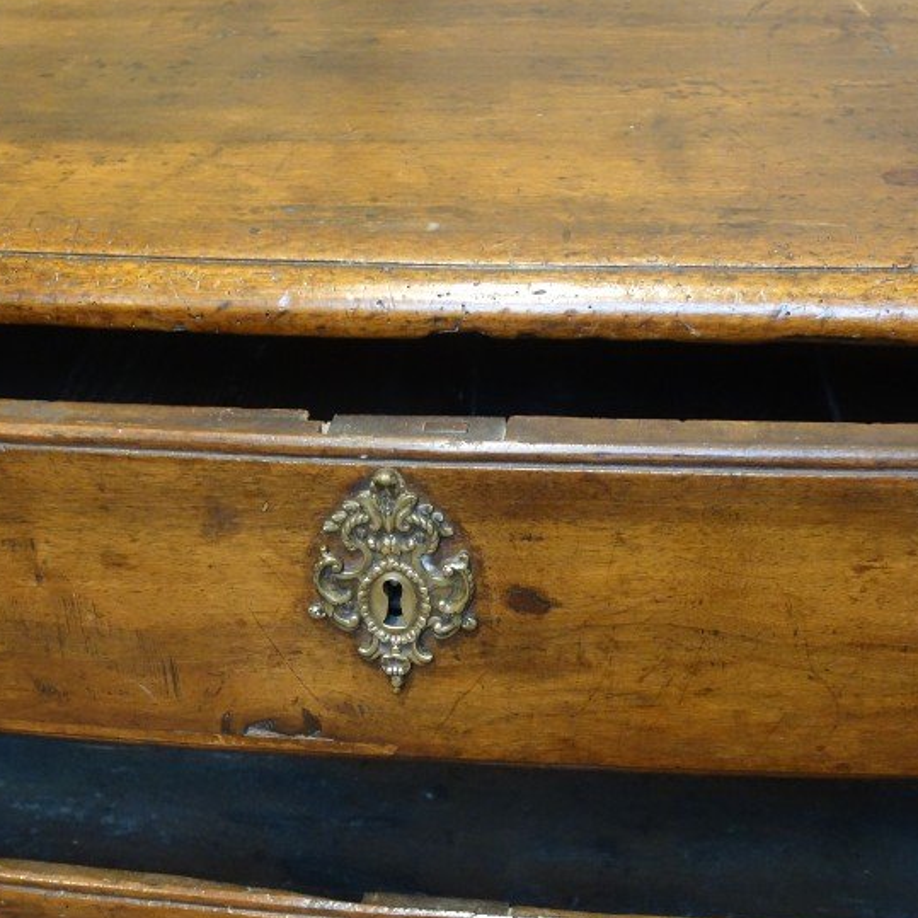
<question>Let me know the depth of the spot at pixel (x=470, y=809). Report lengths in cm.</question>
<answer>168.7</answer>
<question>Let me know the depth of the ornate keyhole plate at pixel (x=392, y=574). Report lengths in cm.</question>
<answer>131.6</answer>
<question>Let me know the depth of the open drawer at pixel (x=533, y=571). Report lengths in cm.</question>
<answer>131.2</answer>
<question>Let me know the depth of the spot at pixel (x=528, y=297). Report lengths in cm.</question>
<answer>131.8</answer>
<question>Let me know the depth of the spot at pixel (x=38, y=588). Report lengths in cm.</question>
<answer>135.6</answer>
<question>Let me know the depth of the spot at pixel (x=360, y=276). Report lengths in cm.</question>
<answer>133.2</answer>
